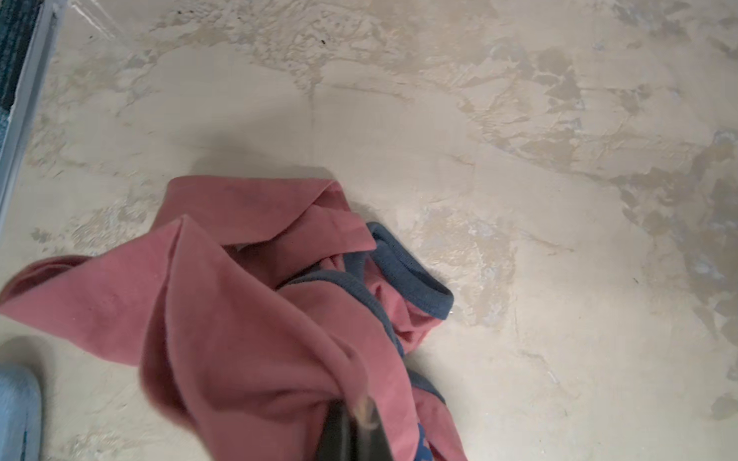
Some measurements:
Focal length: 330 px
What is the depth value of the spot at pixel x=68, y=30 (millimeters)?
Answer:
Around 305 mm.
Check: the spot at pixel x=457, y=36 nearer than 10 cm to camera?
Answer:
No.
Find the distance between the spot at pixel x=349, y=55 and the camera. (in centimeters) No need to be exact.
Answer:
Around 30 cm.
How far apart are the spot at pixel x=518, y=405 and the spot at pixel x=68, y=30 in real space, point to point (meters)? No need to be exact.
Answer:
Around 0.50 m.
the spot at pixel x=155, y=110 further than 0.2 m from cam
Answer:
Yes.
